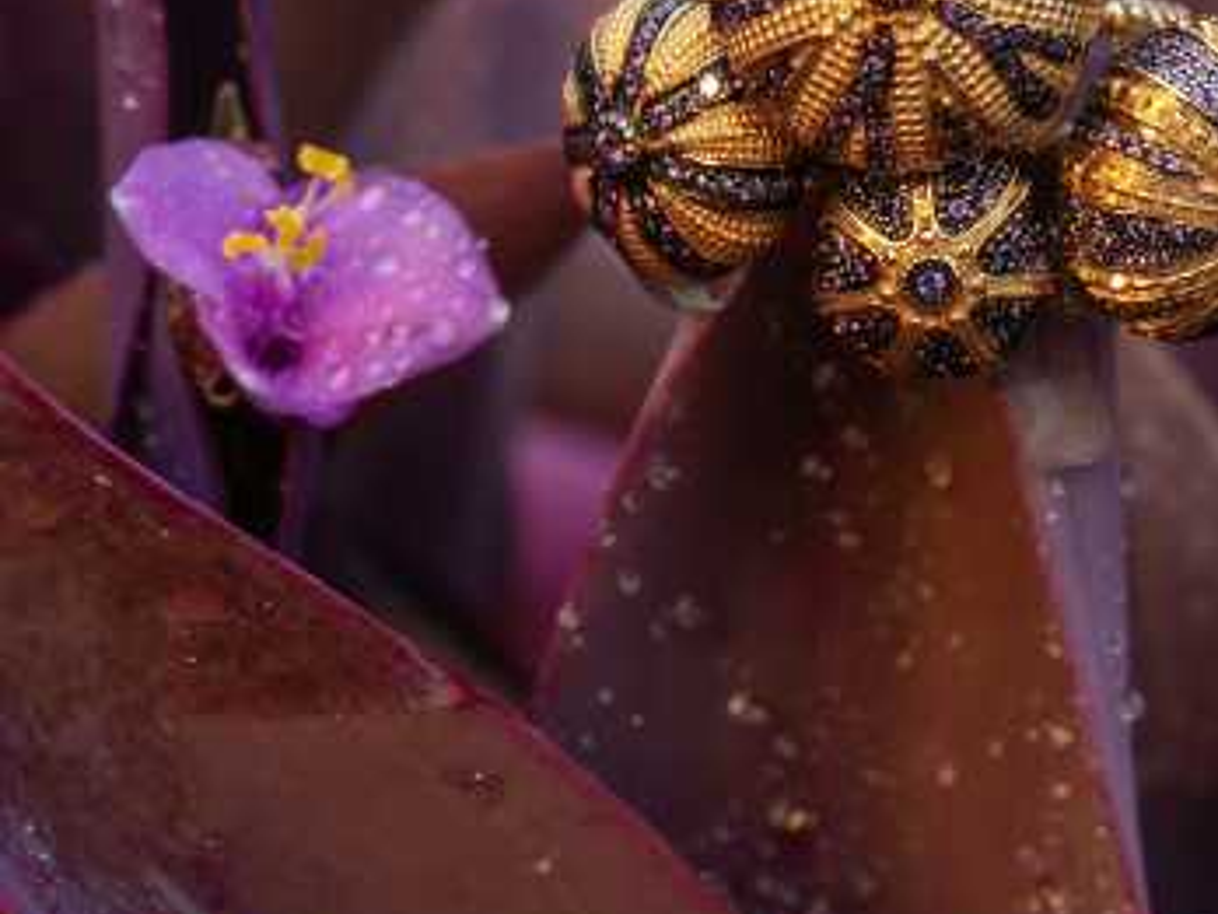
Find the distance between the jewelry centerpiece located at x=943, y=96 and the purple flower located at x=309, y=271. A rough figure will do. 0.04 m
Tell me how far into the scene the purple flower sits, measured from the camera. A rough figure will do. 0.24 m
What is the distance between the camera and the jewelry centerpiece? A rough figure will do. 0.23 m
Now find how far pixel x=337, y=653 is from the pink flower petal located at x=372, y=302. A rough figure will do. 0.02 m
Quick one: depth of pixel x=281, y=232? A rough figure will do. 0.24 m
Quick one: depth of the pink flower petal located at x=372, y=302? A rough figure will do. 0.24 m
